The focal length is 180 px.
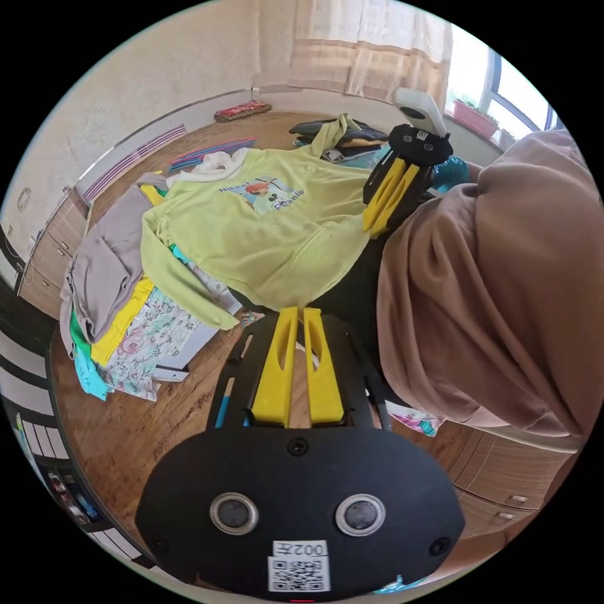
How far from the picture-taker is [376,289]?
9.70 inches

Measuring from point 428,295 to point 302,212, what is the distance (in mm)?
422

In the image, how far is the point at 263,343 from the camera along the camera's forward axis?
9.1 centimetres

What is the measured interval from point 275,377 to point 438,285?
7.88 inches

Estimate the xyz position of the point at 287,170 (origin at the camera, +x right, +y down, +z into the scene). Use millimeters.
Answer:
(-65, -506, 542)

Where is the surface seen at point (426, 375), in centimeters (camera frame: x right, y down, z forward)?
(15.0, 8.4, 17.9)

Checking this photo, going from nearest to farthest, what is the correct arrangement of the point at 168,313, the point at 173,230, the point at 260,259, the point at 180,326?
the point at 260,259 < the point at 173,230 < the point at 168,313 < the point at 180,326

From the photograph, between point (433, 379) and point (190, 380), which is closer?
point (433, 379)

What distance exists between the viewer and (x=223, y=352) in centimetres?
98.4

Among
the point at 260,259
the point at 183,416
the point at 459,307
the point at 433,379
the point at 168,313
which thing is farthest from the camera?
the point at 183,416

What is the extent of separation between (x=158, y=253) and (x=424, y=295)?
1.928 ft

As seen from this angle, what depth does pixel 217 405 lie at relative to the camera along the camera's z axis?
0.06 m

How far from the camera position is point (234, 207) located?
46.2 cm

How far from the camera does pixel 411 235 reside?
0.24 m

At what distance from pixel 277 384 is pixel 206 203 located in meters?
0.59

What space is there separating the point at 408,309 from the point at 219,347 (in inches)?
41.49

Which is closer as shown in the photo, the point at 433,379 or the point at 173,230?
the point at 433,379

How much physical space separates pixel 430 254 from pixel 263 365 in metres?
0.24

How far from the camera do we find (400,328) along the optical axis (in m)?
0.21

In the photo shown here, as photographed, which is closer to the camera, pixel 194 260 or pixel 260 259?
pixel 260 259

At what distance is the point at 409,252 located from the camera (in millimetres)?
232

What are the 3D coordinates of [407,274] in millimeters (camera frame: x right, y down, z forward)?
(144, -46, 224)

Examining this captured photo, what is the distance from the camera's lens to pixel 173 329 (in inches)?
22.55
